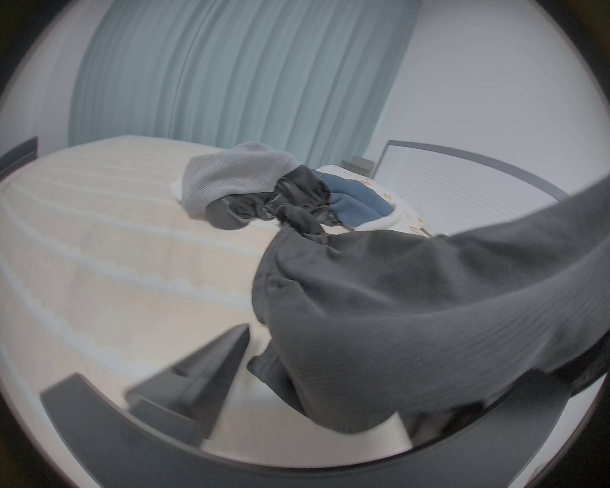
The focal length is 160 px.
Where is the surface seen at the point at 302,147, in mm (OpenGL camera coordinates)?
(-18, 814, -1279)

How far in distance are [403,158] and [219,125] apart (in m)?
1.368

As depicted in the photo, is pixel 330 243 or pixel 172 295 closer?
pixel 172 295

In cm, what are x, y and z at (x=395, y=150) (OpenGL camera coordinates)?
(62.8, 64.6, -95.7)

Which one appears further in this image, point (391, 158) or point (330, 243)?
point (391, 158)

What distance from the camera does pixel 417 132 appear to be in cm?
78.9

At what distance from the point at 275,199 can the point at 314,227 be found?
0.321 feet

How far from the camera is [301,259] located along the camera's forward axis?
0.190 meters

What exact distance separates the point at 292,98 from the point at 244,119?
0.409 m

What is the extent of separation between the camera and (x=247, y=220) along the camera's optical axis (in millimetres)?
247

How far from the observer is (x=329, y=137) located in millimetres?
1294

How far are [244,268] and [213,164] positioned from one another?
0.492ft

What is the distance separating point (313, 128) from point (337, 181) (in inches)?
46.31

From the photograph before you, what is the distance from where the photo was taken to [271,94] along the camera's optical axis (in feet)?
3.233

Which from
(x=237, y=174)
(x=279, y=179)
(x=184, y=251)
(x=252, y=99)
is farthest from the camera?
(x=252, y=99)

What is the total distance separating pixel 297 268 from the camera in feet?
0.562

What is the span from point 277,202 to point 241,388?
273 mm

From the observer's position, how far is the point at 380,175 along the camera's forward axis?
1.085 m

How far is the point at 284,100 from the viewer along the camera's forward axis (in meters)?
1.032

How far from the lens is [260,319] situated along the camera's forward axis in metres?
0.129

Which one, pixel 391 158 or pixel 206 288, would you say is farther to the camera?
pixel 391 158

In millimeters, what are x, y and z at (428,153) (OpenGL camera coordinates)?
(674, 490, -693)

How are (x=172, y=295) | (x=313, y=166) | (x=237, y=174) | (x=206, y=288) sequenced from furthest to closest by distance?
(x=313, y=166) → (x=237, y=174) → (x=206, y=288) → (x=172, y=295)
